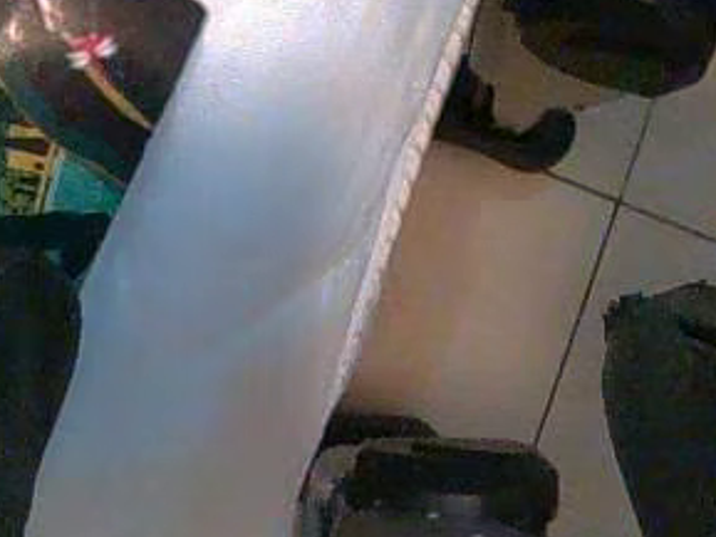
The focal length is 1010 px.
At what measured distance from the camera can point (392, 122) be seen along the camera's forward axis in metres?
0.152

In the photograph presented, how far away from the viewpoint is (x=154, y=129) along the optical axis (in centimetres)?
12.6

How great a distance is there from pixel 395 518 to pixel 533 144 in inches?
13.93

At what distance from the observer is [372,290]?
0.568 ft

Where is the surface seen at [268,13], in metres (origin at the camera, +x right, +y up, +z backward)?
(-0.012, 0.034, -0.135)

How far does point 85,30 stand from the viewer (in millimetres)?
118

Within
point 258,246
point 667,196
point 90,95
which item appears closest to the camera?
point 90,95

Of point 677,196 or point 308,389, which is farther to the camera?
point 677,196

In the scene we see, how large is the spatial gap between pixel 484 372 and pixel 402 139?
0.582 m

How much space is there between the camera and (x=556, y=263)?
739 mm

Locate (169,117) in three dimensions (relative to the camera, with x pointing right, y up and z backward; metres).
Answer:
(-0.024, 0.019, -0.127)

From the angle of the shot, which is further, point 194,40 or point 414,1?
point 414,1

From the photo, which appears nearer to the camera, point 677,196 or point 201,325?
point 201,325

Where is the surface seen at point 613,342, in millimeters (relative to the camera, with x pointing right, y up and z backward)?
(26, -8, -106)

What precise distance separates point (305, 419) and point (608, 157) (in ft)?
2.067

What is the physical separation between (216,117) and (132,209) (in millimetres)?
17

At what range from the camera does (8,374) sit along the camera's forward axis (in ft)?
0.276

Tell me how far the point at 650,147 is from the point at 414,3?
632 mm

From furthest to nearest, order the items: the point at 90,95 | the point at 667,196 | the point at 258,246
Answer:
1. the point at 667,196
2. the point at 258,246
3. the point at 90,95

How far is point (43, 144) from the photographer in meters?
0.117

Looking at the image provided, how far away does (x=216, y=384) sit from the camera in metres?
0.139

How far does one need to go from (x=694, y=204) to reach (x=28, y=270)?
0.715 meters

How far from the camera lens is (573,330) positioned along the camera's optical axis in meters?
0.742
